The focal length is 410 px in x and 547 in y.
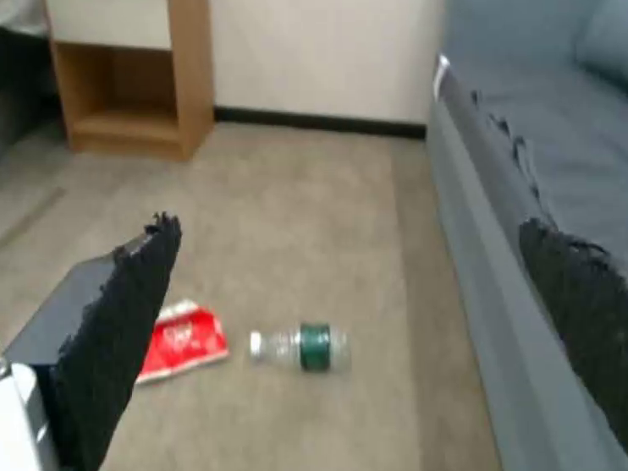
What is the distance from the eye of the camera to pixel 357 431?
2.222 ft

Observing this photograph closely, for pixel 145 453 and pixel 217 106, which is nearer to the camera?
pixel 145 453

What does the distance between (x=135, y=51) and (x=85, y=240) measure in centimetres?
73.3

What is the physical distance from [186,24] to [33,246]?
659 mm

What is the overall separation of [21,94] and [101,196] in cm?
51.4

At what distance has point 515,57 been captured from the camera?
1220 mm

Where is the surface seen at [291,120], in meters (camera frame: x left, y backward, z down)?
(0.086, -1.604, -0.337)

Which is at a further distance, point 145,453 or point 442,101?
point 442,101

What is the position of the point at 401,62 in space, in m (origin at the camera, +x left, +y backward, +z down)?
(-0.319, -1.482, -0.472)

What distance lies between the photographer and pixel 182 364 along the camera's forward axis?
0.735 metres

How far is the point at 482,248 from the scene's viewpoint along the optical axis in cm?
71.4

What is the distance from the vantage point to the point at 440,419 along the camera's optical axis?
0.700 metres

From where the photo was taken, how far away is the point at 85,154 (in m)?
1.357

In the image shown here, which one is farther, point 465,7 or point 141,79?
point 141,79

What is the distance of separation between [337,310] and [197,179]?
613 mm

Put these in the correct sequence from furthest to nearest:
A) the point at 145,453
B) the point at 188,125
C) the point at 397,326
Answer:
the point at 188,125 > the point at 397,326 > the point at 145,453

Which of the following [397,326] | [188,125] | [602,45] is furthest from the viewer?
[188,125]

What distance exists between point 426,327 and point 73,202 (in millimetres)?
971

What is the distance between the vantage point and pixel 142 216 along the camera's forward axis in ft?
3.648

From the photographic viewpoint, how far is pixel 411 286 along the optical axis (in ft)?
3.123

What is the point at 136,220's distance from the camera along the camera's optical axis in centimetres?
109.1

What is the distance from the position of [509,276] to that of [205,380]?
51.7cm

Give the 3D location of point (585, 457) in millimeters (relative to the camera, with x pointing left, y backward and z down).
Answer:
(-245, -367, 151)
